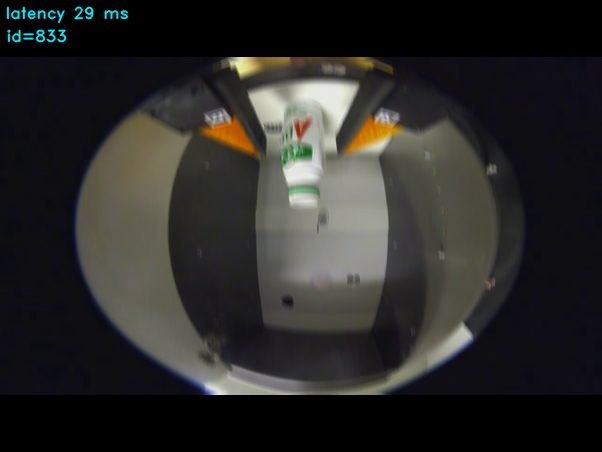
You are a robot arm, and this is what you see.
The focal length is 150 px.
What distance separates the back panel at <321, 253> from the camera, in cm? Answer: ~37.2 cm
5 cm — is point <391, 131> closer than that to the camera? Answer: no
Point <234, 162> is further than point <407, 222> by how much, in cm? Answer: ~3.7 cm
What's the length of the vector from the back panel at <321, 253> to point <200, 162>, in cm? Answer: ~34.7 cm
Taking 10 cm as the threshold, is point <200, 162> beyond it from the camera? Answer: yes
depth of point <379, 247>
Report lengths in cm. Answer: ~34.5 cm
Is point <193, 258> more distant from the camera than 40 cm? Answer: no
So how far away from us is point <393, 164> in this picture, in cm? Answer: ~27.4 cm
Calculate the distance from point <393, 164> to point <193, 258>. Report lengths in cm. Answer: ~44.1 cm
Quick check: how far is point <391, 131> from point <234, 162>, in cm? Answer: ~30.3 cm
